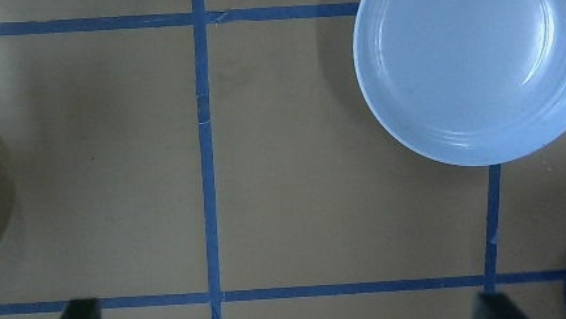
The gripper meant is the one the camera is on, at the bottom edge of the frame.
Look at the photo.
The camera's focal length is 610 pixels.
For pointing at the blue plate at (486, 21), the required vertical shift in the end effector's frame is up.
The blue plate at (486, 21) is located 38.4 centimetres from the end effector's fingertips.
